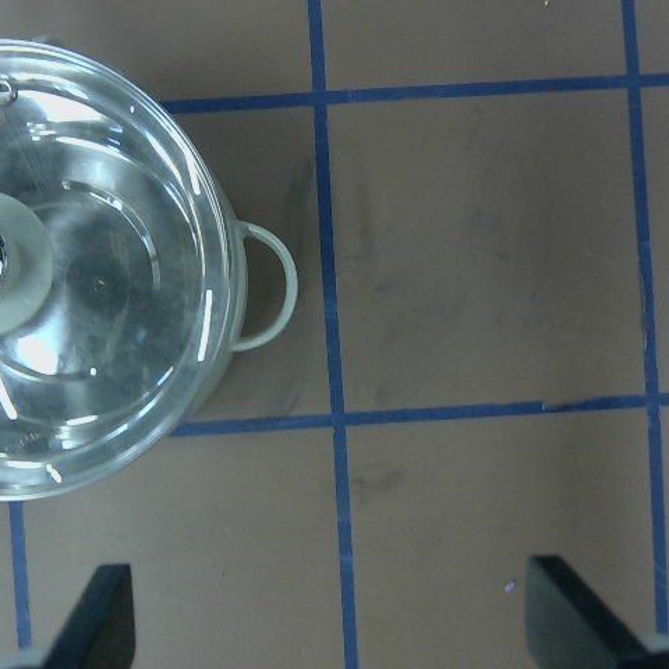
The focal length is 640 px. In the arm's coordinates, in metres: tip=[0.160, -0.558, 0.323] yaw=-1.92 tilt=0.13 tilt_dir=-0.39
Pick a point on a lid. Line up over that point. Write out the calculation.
Lid: pixel (92, 321)
Spot straight below the gripper: (292, 428)
Error right in the picture: about -0.127 m
Error up in the picture: about 0.077 m
Picture right, in the arm's axes = (cos(yaw), sin(yaw)) = (cos(-1.92), sin(-1.92)) = (-0.342, -0.940)
Picture up, in the arm's axes = (-sin(yaw), cos(yaw)) = (0.940, -0.342)
Move = error right * picture right + error up * picture up = -0.127 * (-0.342, -0.940) + 0.077 * (0.940, -0.342) = (0.116, 0.093) m
Target = tip + move = (0.160, -0.558) + (0.116, 0.093) = (0.276, -0.465) m
Length of the move = sqrt(0.116^2 + 0.093^2) = 0.149 m
Already lined up (within 0.02 m)? 0.149 >= 0.02, so no
